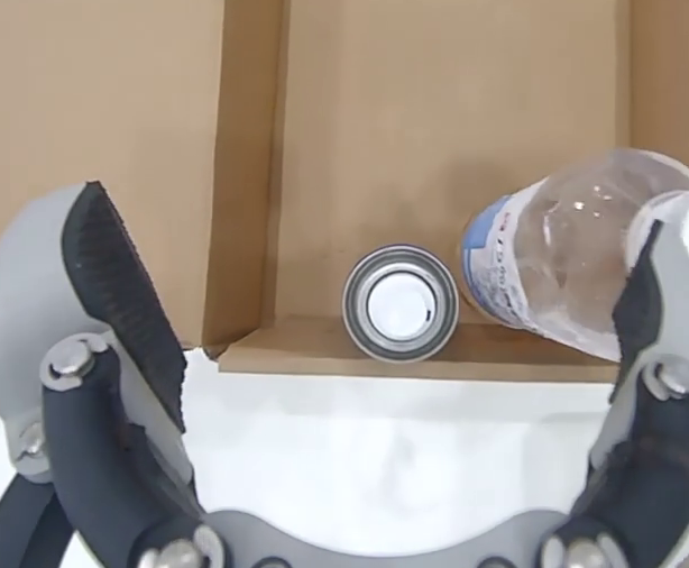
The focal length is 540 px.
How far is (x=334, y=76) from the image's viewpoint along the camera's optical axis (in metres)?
0.289

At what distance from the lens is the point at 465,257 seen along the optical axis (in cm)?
26.8

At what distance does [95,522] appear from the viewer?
0.077 meters

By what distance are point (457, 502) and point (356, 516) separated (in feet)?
0.179

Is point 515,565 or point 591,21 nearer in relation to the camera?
point 515,565

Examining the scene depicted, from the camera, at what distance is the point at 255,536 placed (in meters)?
0.070

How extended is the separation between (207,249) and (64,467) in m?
0.162

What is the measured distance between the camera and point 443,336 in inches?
7.51

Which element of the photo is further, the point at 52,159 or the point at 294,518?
the point at 294,518

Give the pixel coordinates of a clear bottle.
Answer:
[565,259]

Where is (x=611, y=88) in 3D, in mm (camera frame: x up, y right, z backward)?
(109, 149, -276)

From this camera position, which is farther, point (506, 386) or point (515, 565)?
point (506, 386)

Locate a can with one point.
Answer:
(398, 315)

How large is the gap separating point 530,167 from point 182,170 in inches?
7.08

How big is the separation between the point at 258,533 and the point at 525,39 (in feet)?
0.948

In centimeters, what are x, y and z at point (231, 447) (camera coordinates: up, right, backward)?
(-8.7, -6.0, -30.8)

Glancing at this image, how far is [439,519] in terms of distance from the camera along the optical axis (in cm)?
30.1

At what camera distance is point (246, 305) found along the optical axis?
27.6 cm

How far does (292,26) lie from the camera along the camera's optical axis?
0.289m

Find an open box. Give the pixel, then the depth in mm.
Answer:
[452,2], 280 mm
